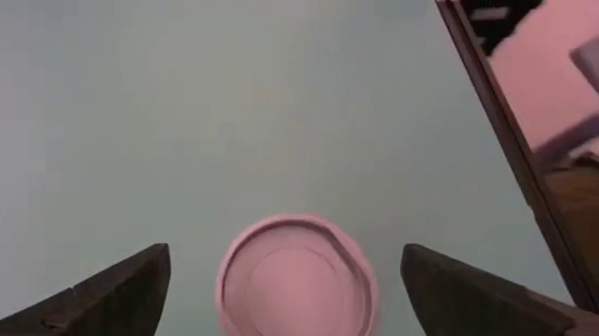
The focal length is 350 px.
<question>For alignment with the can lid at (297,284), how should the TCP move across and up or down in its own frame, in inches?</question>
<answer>0.2in right, 0.9in down</answer>
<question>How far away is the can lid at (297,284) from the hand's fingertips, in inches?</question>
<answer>about 1.2in</answer>
